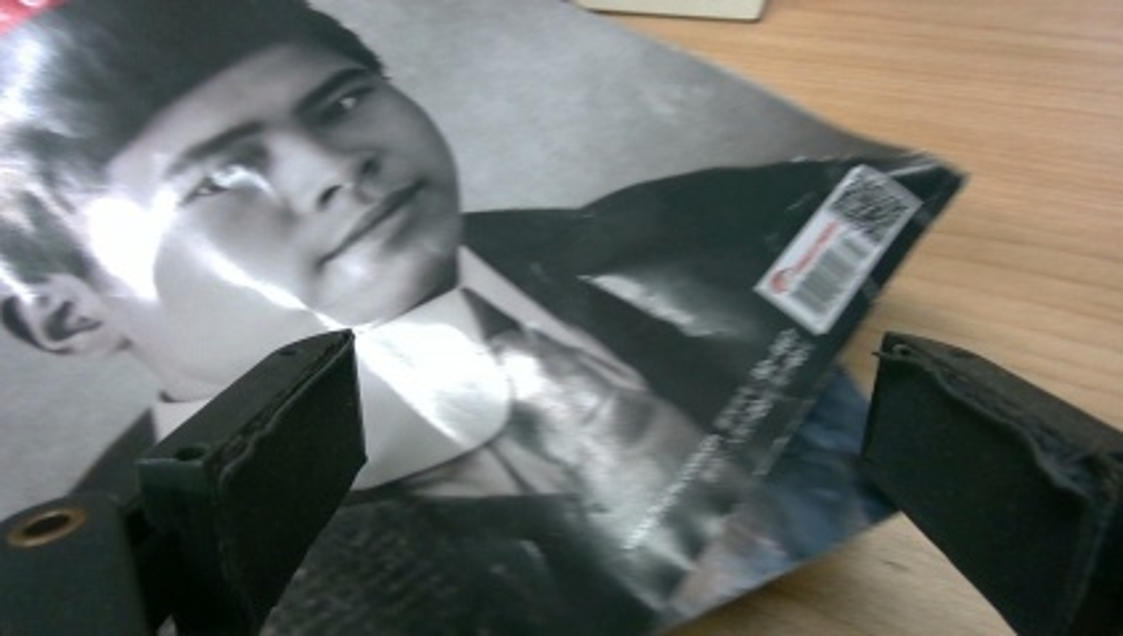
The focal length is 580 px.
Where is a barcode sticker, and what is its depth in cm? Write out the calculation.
Position in the image: (838, 247)
Edges: (807, 223), (869, 268)
Apparent size = √((869 − 807)² + (268 − 223)²) = 77 px
True size ≈ 1.4 cm
Depth = focal length × true size / apparent size = 580 × 1.4 / 77 = 10.5 cm
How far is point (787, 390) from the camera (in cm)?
10.3
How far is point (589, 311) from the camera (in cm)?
11.5
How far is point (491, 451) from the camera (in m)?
0.108
